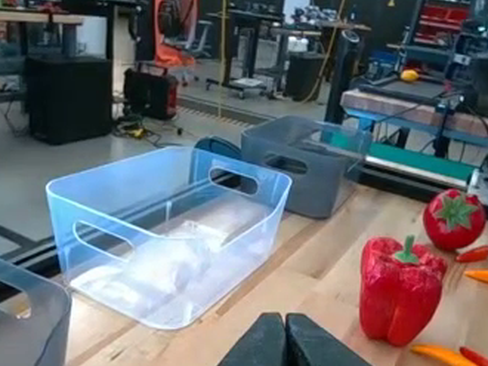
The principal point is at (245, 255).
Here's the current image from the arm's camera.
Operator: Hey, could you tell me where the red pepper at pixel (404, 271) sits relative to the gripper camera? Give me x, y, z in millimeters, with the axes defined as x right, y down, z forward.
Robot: (117, 13, 348)
